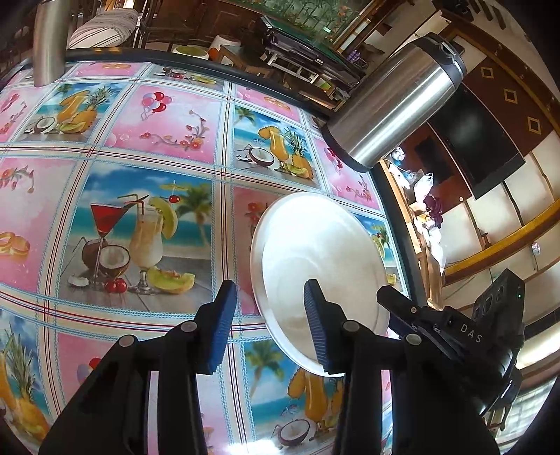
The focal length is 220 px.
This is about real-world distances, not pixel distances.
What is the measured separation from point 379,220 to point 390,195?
0.107 meters

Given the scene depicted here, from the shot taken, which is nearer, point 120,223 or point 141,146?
point 120,223

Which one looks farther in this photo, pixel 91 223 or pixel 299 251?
pixel 299 251

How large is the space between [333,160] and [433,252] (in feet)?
5.331

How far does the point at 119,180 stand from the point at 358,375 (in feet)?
0.675

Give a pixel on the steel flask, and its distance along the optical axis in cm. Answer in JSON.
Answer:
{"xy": [394, 101], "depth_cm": 25.2}

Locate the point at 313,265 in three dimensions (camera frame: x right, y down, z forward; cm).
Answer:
(4.4, 3.6, 20.7)

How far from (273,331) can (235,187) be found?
0.145 metres

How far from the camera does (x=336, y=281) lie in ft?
0.675

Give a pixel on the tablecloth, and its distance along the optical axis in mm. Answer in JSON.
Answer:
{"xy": [140, 140], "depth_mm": 176}

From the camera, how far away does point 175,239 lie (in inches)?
6.20

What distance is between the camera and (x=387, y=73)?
236mm

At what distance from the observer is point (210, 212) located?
18.4 cm

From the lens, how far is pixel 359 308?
0.183 m

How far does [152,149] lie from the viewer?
0.179m

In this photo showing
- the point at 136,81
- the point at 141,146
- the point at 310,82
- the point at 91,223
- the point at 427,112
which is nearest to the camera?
the point at 91,223

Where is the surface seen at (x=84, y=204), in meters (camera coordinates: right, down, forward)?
(-0.149, -0.020, 0.126)

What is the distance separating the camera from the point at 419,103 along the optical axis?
0.234 meters

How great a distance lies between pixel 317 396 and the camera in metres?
0.151
